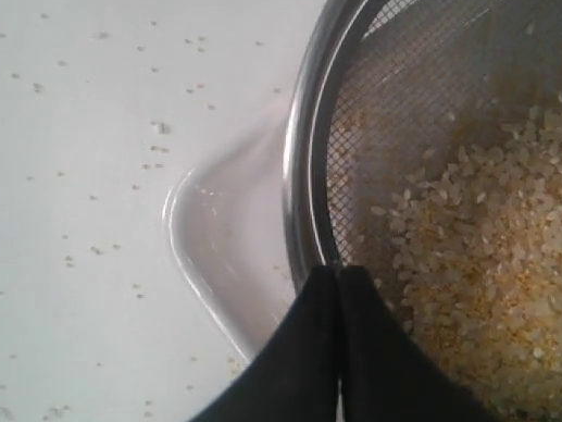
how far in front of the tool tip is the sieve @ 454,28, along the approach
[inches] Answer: Looks like 3.7 in.
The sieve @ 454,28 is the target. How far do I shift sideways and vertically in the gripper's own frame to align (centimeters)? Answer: You'd move 4.2 cm right and 5.0 cm up.
